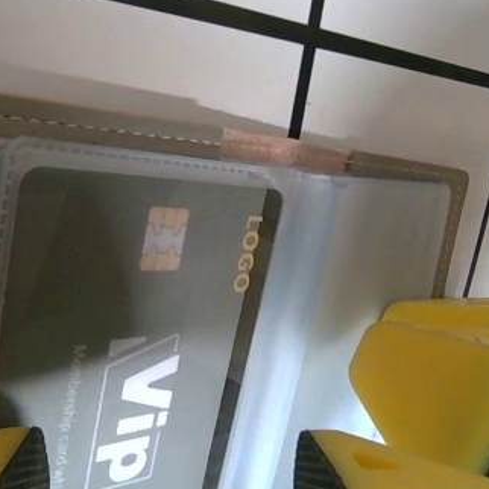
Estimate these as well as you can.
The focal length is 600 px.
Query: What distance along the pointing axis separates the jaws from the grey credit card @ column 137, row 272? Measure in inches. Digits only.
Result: 0.7
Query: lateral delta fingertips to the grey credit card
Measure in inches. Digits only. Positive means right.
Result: -0.2
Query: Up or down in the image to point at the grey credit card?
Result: up
